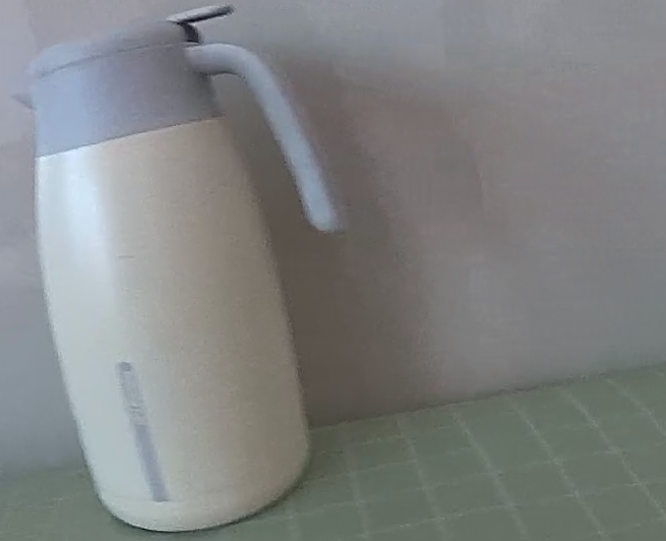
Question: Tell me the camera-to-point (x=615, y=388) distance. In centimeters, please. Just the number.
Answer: 47.8

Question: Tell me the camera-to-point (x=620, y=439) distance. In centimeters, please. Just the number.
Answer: 41.3

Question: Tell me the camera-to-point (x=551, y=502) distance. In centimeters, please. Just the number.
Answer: 36.2

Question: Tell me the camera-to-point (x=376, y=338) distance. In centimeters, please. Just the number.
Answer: 50.4

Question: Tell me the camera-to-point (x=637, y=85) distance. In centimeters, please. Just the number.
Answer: 48.1

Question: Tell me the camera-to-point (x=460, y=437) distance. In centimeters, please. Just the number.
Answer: 44.2

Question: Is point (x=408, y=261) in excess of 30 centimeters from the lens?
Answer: Yes

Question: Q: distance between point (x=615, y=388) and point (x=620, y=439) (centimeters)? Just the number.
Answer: 7.1

